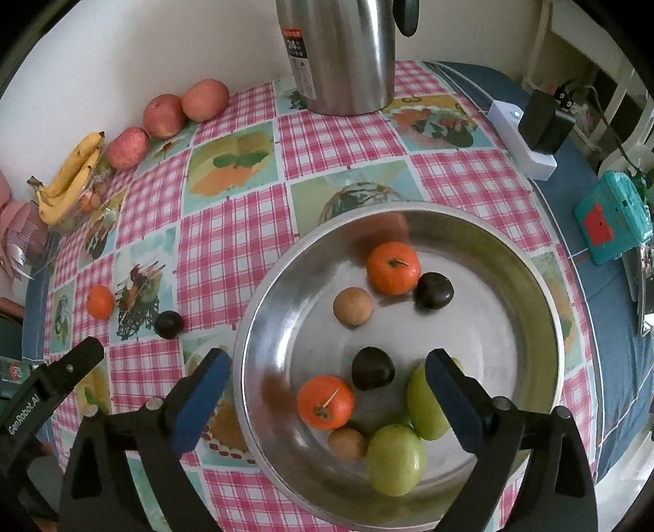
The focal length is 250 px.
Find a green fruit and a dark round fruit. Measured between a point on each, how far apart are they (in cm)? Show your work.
Green fruit: pixel (396, 457), depth ≈ 11.4 cm
Dark round fruit: pixel (373, 368), depth ≈ 14.5 cm
Gap across the image ≈ 4.9 cm
Depth gap = 14.5 − 11.4 = 3.1 cm
Straight-line distance = √(gap across the image² + depth gap²) = √(4.9² + 3.1²) = 5.8 cm
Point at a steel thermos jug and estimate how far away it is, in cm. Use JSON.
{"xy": [352, 73], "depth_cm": 19.3}
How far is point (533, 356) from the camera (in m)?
0.13
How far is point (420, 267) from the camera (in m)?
0.16
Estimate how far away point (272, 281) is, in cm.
16.0
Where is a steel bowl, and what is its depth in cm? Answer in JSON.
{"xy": [500, 325], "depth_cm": 15.4}
